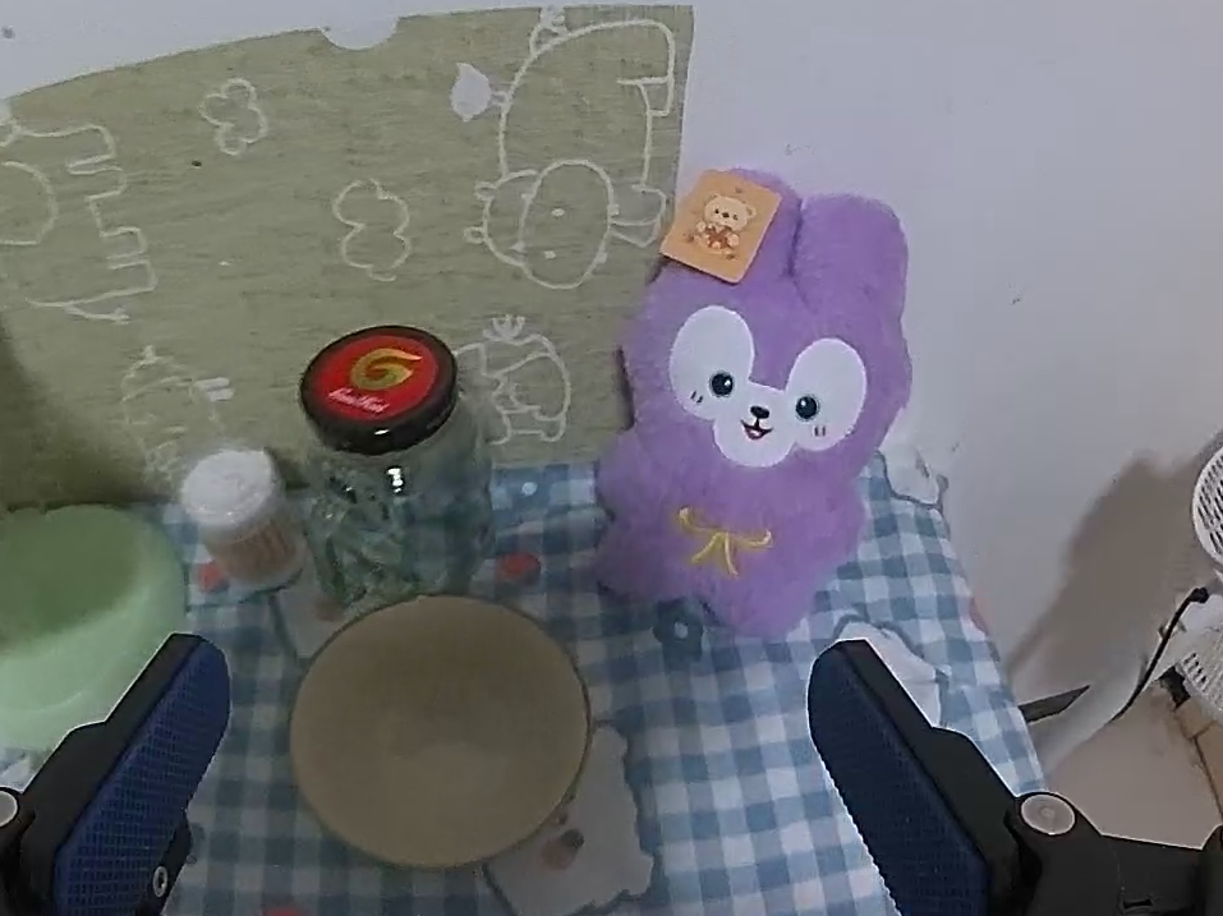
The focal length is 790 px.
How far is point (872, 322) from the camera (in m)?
0.324
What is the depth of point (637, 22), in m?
0.299
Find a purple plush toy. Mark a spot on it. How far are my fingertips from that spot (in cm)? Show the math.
Where the fingertips would meet: at (524, 649), depth: about 12.9 cm
Purple plush toy: at (768, 389), depth: about 33.2 cm
Ahead = object depth - fingertip depth = 33.2 - 12.9 = 20.3 cm
Right of the fingertips: about 10.8 cm
Down from the fingertips: about -5.5 cm
Straight-line distance = sqrt(ahead^2 + right^2 + down^2) = sqrt(20.3^2 + 10.8^2 + (-5.5)^2) = 23.6 cm
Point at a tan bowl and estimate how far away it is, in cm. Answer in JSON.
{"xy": [442, 717], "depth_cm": 34.8}
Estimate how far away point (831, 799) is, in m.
0.330
